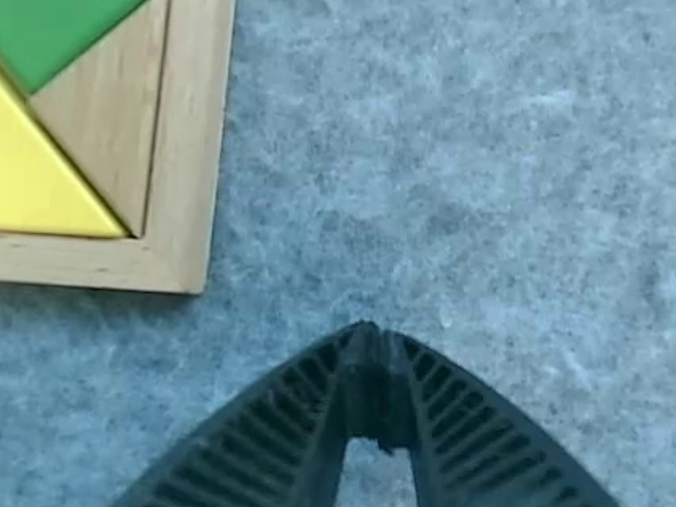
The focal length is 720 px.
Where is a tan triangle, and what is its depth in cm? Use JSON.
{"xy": [99, 106], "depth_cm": 13.5}
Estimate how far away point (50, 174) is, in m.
0.133
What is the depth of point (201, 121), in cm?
13.5
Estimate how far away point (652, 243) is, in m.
0.136
